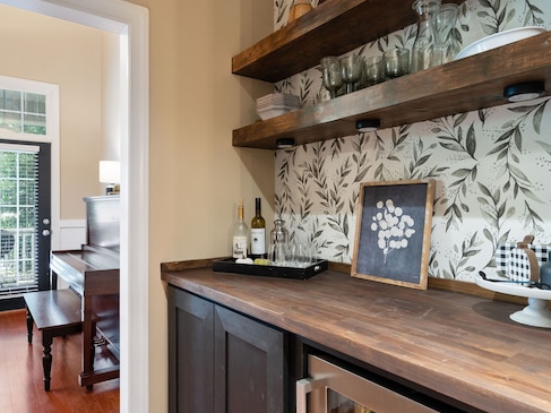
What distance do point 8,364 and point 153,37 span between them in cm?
273

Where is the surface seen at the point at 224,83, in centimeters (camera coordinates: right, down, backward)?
(-27, -63, -184)

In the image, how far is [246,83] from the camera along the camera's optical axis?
1.93m

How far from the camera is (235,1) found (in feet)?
6.14

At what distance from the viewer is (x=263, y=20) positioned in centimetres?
200

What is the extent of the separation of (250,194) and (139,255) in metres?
0.68

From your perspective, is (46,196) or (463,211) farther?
(46,196)

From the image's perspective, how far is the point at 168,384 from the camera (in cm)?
160

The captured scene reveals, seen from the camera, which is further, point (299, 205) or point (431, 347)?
point (299, 205)

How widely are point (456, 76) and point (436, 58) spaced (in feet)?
0.88

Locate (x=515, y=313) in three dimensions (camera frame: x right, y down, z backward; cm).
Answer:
(63, 28, -102)

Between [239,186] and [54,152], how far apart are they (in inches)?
140

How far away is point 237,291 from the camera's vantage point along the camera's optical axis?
1284mm

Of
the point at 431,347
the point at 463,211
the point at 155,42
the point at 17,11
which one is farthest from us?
the point at 17,11

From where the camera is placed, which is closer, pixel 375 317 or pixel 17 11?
pixel 375 317

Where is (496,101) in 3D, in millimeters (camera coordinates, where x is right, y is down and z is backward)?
(668, -323, -1176)

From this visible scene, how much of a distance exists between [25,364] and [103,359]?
0.60 m

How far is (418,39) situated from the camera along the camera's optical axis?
4.23 ft

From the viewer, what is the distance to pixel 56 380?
96.1 inches

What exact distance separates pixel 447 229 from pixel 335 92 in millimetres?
691

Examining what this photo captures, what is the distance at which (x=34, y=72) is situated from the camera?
4160 millimetres

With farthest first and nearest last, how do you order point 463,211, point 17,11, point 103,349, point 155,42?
point 17,11
point 103,349
point 155,42
point 463,211

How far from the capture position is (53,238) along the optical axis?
4262 millimetres
